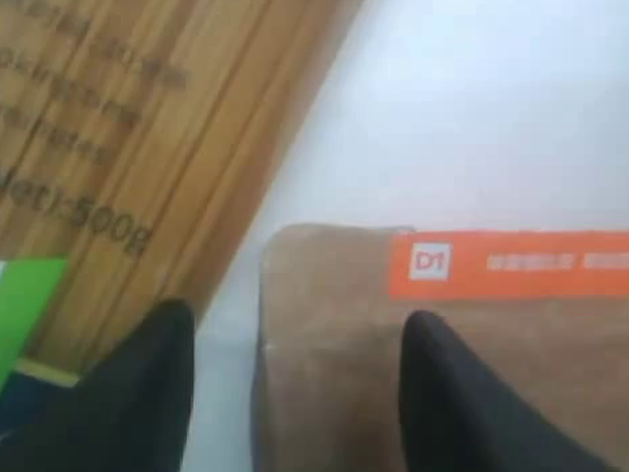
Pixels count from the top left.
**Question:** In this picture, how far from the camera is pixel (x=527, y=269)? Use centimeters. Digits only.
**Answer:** 14.7

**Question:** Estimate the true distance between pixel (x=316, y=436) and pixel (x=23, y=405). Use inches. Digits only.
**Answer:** 2.3

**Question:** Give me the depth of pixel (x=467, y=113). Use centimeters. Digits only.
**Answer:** 16.2

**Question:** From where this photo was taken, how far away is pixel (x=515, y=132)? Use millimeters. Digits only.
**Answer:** 168

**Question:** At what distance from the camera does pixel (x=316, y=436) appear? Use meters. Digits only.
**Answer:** 0.142

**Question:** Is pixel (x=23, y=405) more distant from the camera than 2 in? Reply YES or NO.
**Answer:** YES.

